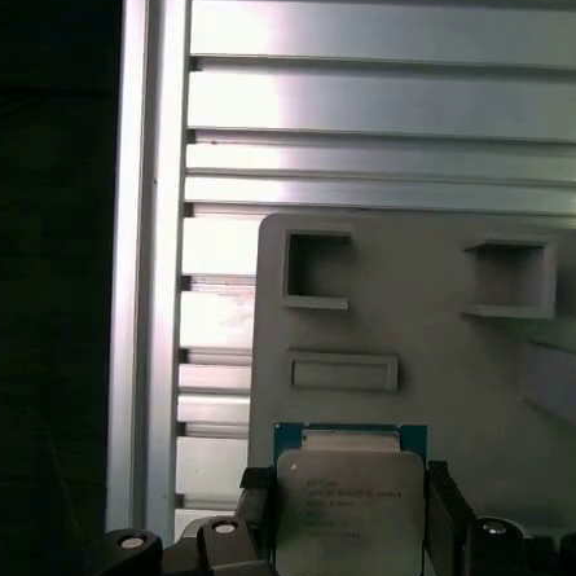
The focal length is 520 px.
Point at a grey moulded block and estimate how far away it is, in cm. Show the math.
Location: (514, 267)
Edges: (508, 316), (512, 236)
Apparent size = √((512 − 508)² + (316 − 236)²) = 80 px
Physical size ≈ 3.7 cm
Distance = focal length × physical size ÷ apparent size = 520 × 3.7 ÷ 80 = 24.1 cm
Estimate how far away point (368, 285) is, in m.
0.272
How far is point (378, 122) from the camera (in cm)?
27.9
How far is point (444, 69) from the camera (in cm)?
27.9
